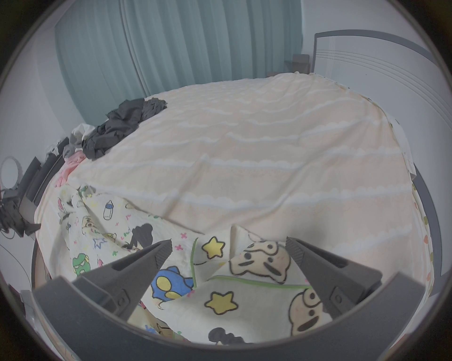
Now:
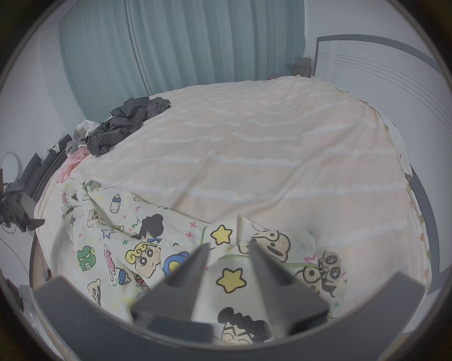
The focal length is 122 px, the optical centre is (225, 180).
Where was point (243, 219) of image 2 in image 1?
[238, 229]
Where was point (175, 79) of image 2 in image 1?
[172, 79]
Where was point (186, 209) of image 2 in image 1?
[178, 217]
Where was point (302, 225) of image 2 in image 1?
[303, 234]
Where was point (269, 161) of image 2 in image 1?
[267, 163]
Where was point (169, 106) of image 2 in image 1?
[165, 107]
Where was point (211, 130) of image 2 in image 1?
[206, 131]
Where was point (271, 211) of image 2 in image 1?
[269, 219]
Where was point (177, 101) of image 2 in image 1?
[173, 102]
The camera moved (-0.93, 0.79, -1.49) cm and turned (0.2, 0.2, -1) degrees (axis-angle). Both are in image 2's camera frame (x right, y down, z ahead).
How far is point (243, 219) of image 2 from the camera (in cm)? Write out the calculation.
Match in image 1: (238, 229)
Lens distortion: small
Corrected for the turn = (238, 229) rotated by (-0.2, -0.2, 1) degrees = (237, 230)
Parallax in y = 230 - 219 = 11 px
Pixels from centre = 230 - 180 = 50 px
Depth = (focal length * move down - pixels from centre * move ahead) / parallax = (122 * 0.79 - 50 * (-1.49)) / 11 = (96.38 - (-74.5)) / 11 = 170.88 / 11 = 15.5 cm
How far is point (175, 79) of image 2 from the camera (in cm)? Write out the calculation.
Match in image 1: (172, 79)
Lens distortion: too large to triangulate
Depth by eye: about 105.8 cm
